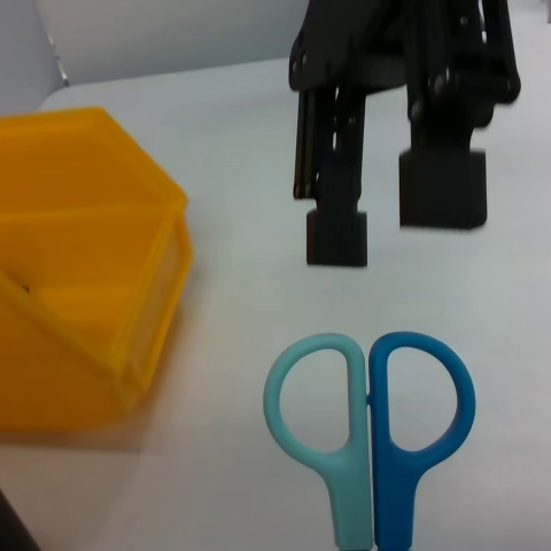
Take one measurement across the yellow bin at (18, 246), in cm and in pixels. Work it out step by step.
Actual size ≈ 16.9 cm
Opposite edges: (18, 117), (18, 428)
Apparent size = 428 - 117 = 311 px
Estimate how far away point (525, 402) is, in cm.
31.9
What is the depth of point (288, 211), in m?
0.48
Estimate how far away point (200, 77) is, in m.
0.69
